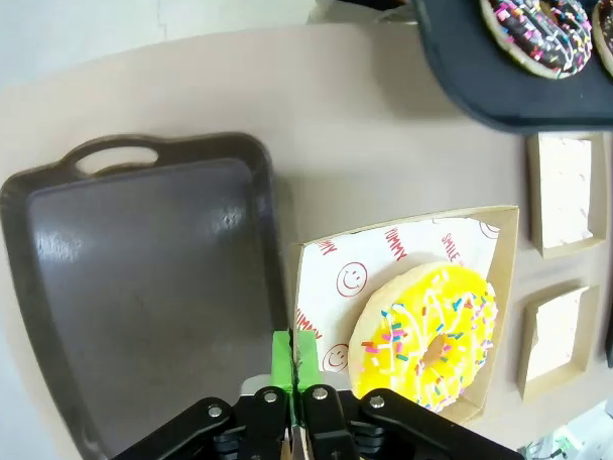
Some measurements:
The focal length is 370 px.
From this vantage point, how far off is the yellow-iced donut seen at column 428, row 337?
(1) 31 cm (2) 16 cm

2

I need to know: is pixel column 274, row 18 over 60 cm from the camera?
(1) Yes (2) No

1

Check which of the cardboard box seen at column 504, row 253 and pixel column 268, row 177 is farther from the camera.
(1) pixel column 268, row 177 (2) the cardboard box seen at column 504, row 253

1

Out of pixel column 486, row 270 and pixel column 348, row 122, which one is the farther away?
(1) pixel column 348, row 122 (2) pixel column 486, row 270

1

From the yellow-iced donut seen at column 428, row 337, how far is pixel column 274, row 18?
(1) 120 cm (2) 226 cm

1

